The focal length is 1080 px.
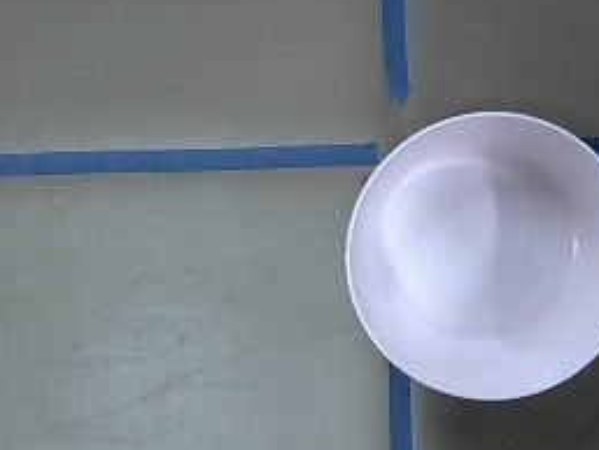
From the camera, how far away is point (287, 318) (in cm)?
49.7

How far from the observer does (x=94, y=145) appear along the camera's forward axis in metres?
0.495

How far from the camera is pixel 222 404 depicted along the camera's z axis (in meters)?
0.503

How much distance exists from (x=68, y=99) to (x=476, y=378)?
0.221 metres

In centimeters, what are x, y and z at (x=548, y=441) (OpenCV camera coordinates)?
(11.5, 10.0, 49.2)

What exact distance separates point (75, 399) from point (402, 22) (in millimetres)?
230

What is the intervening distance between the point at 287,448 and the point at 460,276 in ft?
0.376

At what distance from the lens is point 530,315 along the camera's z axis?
1.577 feet

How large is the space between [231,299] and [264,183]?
5.6cm

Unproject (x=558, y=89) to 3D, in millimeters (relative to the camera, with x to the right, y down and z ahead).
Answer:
(115, -60, 475)

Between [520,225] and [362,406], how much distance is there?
111 millimetres

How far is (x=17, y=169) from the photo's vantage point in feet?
1.636

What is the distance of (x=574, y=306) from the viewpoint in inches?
18.20

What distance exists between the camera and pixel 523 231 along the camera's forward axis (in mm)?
479

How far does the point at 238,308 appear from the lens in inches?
19.61

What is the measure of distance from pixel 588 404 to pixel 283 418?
141 millimetres

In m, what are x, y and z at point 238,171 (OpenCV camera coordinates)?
(-0.027, -0.024, 0.491)

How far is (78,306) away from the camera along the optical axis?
0.504 meters
